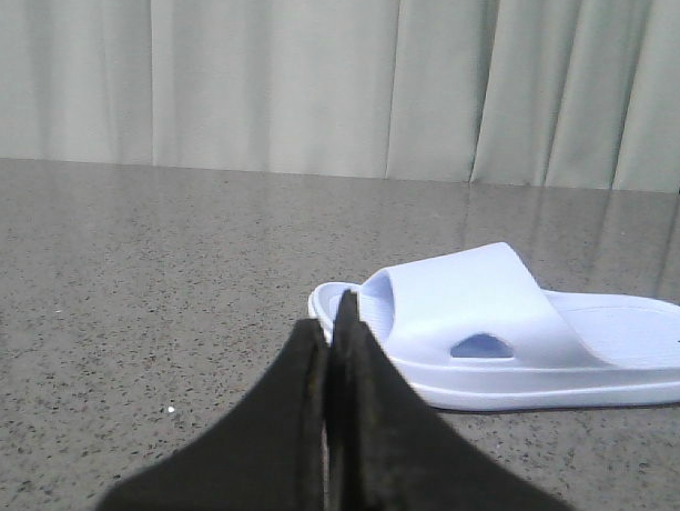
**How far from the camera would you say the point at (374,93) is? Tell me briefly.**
Roughly 69.9 cm.

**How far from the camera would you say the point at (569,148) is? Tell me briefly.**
Roughly 73.3 cm.

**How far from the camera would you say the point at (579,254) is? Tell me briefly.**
Roughly 50.5 cm.

